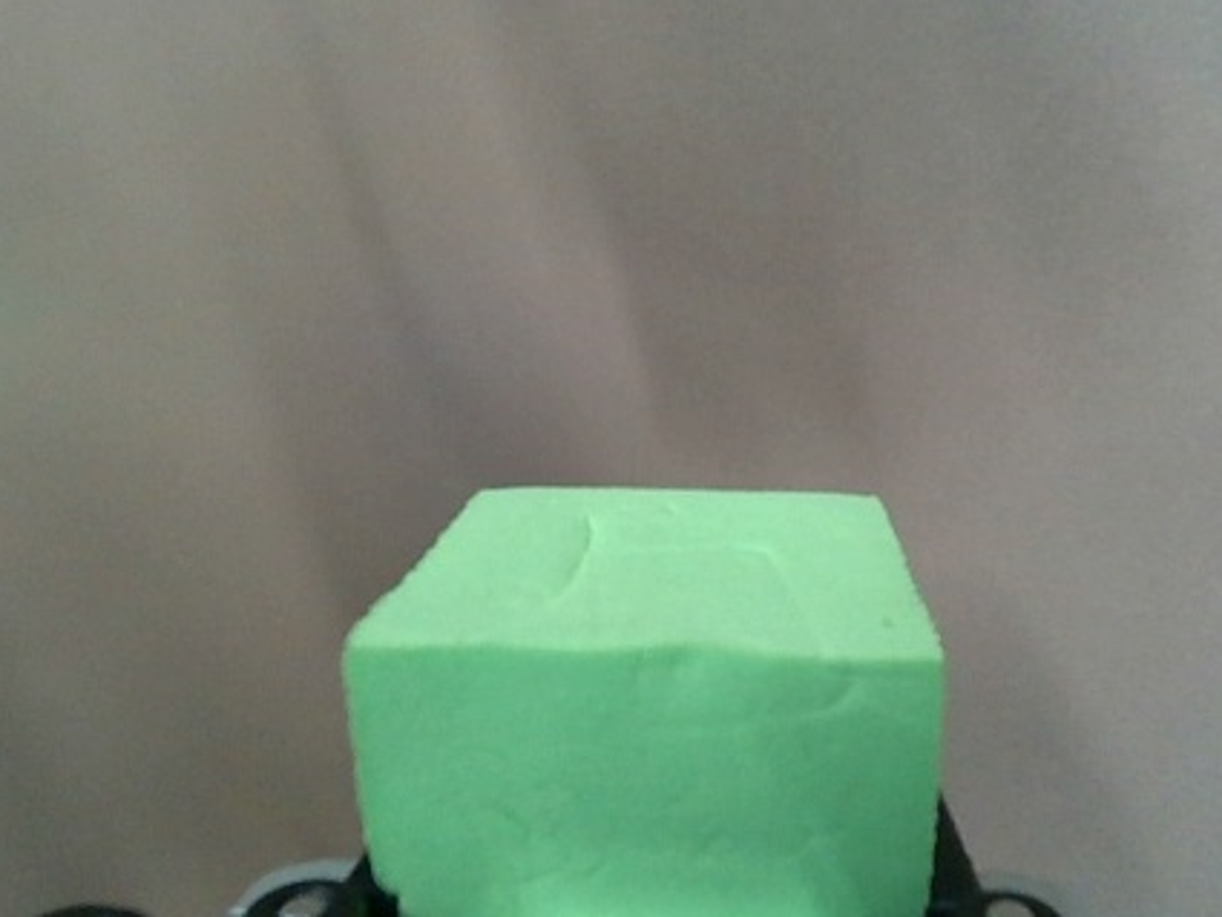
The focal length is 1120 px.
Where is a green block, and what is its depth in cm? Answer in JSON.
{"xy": [645, 714], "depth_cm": 10.6}
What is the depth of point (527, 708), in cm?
10.7
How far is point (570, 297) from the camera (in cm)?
29.6
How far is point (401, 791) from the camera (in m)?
0.110
